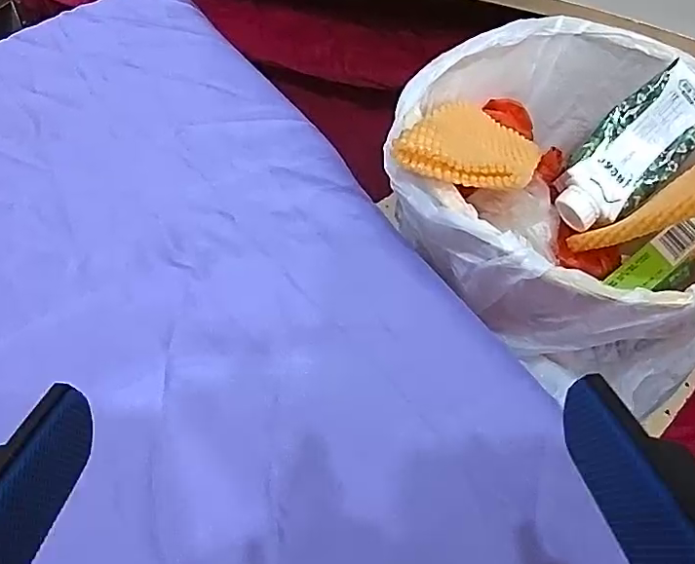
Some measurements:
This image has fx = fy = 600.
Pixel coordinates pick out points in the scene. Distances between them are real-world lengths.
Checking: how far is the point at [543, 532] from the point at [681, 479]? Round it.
roughly 0.16 metres
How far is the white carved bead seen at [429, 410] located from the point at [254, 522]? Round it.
I don't see any white carved bead in this image.
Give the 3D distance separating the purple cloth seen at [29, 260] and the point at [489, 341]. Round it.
Somewhere around 0.25 metres.
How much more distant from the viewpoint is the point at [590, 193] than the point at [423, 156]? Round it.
by 0.06 metres
